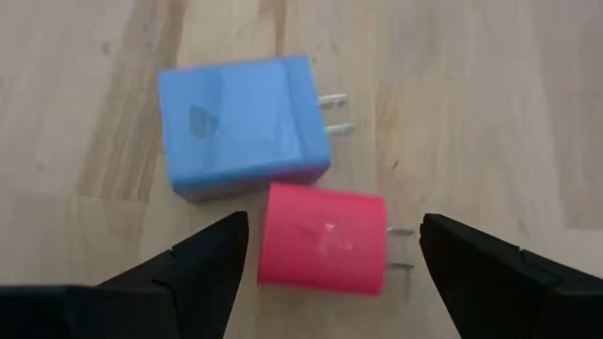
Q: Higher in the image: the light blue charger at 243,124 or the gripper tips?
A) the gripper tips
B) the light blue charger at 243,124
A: B
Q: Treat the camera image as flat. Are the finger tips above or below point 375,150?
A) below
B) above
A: A
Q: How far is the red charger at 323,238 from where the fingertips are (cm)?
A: 1.6 cm
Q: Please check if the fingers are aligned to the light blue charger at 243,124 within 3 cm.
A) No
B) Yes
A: A
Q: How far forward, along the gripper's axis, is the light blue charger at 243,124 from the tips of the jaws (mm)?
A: 7 mm
